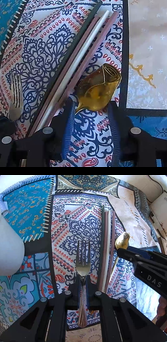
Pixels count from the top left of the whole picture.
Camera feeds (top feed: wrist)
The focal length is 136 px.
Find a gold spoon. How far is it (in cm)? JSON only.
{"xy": [100, 89], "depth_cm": 11.3}
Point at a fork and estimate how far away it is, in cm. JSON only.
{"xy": [16, 93], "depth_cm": 15.0}
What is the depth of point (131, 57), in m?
0.134
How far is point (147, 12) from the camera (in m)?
0.152
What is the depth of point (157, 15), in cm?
14.8
